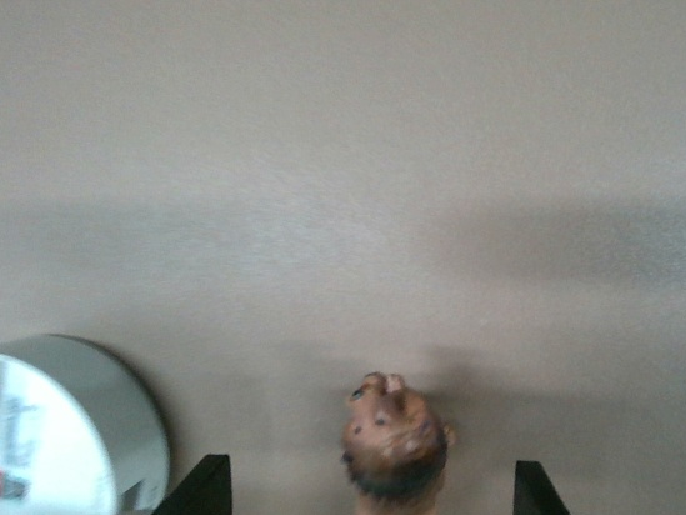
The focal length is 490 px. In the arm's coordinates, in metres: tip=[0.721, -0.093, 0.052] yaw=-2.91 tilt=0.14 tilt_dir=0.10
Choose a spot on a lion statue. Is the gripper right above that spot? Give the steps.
Lion statue: at (395, 481)
Spot straight below the gripper: (373, 488)
Gap right in the image ≈ 0.011 m
Gap up in the image ≈ 0.011 m
Image right, in the arm's axes = (cos(yaw), sin(yaw)) = (cos(-2.91), sin(-2.91)) = (-0.973, -0.230)
Image up, in the arm's axes = (-sin(yaw), cos(yaw)) = (0.230, -0.973)
Move = gap right · image right + gap up · image up = 0.011 · (-0.973, -0.230) + 0.011 · (0.230, -0.973) = (-0.008, -0.013) m
Goal = tip + move = (0.721, -0.093) + (-0.008, -0.013) = (0.713, -0.106) m
Length of the move = √((-0.008)² + (-0.013)²) = 0.015 m
Lined up (within 0.02 m)? 0.015 < 0.02, so yes
